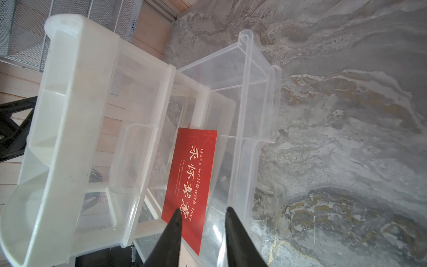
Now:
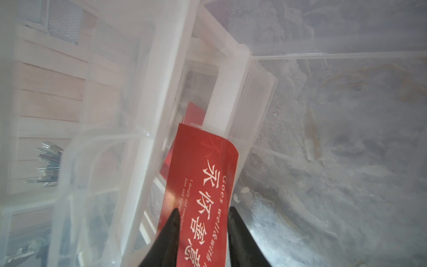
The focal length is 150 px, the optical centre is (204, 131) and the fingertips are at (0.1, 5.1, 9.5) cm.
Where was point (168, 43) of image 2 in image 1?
[162, 89]
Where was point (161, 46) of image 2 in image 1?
[160, 91]
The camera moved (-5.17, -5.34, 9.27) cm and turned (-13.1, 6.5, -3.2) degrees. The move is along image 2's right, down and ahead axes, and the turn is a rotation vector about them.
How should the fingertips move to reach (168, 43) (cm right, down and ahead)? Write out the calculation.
Same point in image 1: (162, 89)
Lens distortion: small
Without the rotation = (162, 89) rotated by (13.1, -6.5, 3.2) degrees = (141, 43)
Shift in x = 141 - 168 = -27 px
Pixels from centre = 141 - 204 = -63 px
Depth = (focal length * move right - pixels from centre * move ahead) / shift = (150 * (-5.17) - (-63) * 9.27) / (-27) = (-775.5 - (-584.01)) / (-27) = -191.49 / (-27) = 7.1 cm
Right of the camera: about -1.7 cm
Down from the camera: about -3.9 cm
From the fingertips = (right, down, depth) - fingertips = (-1.7, -3.9, 7.1) - (0.1, 5.1, 9.5) = (-1.8, -9.0, -2.4) cm
If I closed now, would that point be between the fingertips? no
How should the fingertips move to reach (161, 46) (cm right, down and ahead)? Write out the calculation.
Same point in image 1: (160, 91)
Lens distortion: small
Without the rotation = (160, 91) rotated by (13.1, -6.5, 3.2) degrees = (139, 45)
Shift in x = 139 - 161 = -22 px
Pixels from centre = 139 - 204 = -65 px
Depth = (focal length * move right - pixels from centre * move ahead) / shift = (150 * (-5.17) - (-65) * 9.27) / (-22) = (-775.5 - (-602.55)) / (-22) = -172.95 / (-22) = 7.9 cm
Right of the camera: about -2.3 cm
Down from the camera: about -4.2 cm
From the fingertips = (right, down, depth) - fingertips = (-2.3, -4.2, 7.9) - (0.1, 5.1, 9.5) = (-2.4, -9.3, -1.6) cm
If I closed now, would that point be between the fingertips? no
